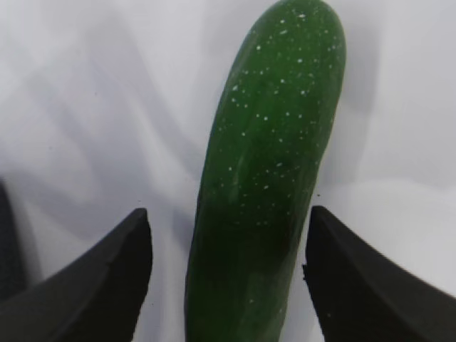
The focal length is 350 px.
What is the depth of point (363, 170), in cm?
15.4
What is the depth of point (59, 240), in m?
0.216
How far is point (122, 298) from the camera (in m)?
0.092
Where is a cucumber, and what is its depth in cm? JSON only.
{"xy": [274, 117], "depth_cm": 12.3}
